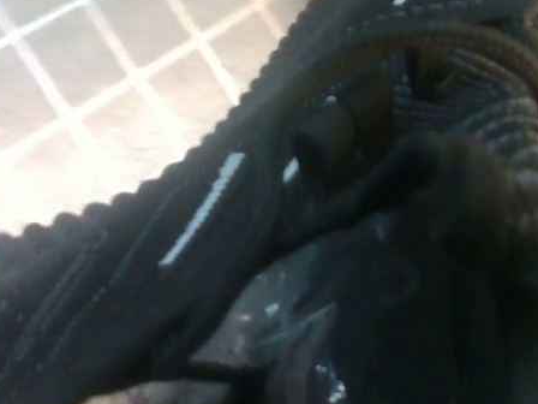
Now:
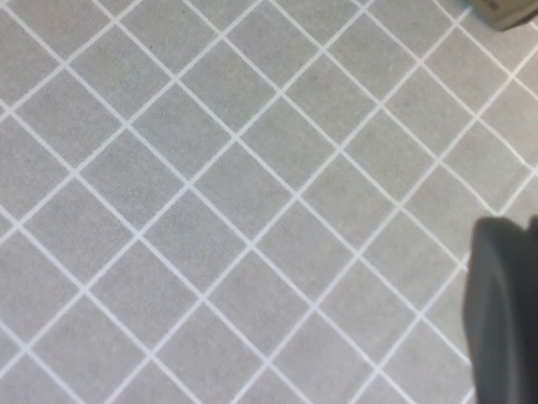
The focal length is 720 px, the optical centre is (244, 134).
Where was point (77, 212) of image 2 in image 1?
out of view
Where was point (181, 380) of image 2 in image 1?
out of view
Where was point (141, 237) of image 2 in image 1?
out of view
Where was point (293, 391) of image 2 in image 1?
out of view
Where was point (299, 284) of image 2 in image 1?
out of view
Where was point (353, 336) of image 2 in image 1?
out of view
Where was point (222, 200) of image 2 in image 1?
out of view
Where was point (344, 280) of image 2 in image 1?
out of view
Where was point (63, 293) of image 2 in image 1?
out of view
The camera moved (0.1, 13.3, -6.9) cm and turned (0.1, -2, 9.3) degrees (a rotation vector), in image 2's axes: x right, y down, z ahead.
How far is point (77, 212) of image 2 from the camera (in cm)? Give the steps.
Match in image 1: out of view, so can't triangulate
Depth by eye ~ 38.3 cm
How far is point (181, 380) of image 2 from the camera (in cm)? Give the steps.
Match in image 1: out of view, so can't triangulate
Depth by eye ~ 37.3 cm
